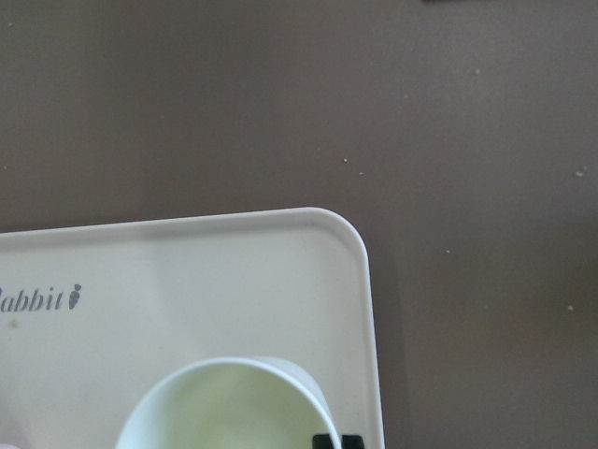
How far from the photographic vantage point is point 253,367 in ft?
0.699

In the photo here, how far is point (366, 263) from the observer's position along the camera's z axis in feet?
0.839

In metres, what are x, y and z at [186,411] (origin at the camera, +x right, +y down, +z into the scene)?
(-0.055, 0.090, 0.208)

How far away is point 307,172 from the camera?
27.5 centimetres

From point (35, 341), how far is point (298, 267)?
0.614 ft

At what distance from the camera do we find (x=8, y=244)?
0.980 feet

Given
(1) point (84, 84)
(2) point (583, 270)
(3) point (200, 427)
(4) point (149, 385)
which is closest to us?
(3) point (200, 427)

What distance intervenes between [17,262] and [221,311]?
15.1 centimetres

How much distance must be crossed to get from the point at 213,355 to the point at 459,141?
201mm

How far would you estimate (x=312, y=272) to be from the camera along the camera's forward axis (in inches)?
10.49

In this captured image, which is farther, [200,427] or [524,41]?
[524,41]

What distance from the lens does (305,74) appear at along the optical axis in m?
0.281

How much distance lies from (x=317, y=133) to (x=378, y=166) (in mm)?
45

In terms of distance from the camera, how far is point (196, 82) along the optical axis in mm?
292

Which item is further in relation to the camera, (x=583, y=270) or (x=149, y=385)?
(x=149, y=385)

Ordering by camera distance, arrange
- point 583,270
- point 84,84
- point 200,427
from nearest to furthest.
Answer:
point 200,427 → point 583,270 → point 84,84

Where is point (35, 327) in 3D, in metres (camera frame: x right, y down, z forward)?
(-0.180, 0.071, 0.292)

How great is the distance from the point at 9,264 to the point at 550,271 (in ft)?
1.146

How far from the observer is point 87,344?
28.5 centimetres

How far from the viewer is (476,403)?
0.247m

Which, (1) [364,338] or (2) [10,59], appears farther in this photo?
(2) [10,59]

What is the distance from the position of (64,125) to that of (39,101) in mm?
28

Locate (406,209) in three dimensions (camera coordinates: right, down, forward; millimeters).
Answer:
(65, -9, 263)
